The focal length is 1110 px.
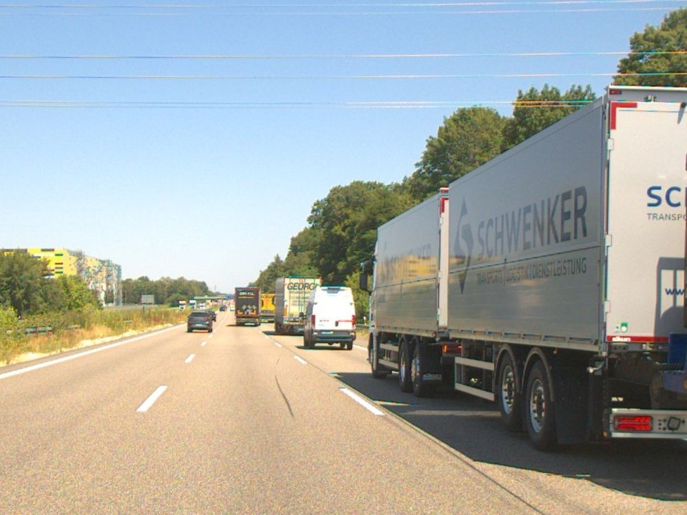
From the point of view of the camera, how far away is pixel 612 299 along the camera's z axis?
420 inches

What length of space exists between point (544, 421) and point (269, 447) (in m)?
3.24

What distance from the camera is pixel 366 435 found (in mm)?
14189

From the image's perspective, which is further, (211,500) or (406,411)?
(406,411)

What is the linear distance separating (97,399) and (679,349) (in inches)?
470

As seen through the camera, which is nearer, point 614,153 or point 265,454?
point 614,153

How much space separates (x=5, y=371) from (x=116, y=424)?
13645mm

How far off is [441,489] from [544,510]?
49.1 inches

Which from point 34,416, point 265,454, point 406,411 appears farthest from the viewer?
point 406,411

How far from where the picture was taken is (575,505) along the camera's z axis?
30.3ft

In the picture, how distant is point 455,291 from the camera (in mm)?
18009

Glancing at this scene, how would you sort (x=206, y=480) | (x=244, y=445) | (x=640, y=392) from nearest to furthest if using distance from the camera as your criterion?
(x=206, y=480), (x=640, y=392), (x=244, y=445)

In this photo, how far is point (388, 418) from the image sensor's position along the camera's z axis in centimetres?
1639

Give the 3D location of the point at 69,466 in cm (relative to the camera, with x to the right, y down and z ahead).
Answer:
(-272, 198, 1086)

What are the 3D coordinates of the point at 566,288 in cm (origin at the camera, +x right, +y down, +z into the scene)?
(235, 32, 1196)

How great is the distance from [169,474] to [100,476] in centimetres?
64

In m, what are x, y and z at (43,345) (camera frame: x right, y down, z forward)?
(-11.10, 3.12, 40.51)

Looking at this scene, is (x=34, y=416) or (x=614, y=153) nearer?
(x=614, y=153)

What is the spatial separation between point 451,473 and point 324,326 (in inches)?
1453

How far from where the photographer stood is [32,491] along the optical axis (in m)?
9.35

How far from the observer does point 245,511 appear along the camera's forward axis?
8684 millimetres

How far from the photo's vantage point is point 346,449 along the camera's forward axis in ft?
41.5

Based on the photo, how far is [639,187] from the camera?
1006 centimetres
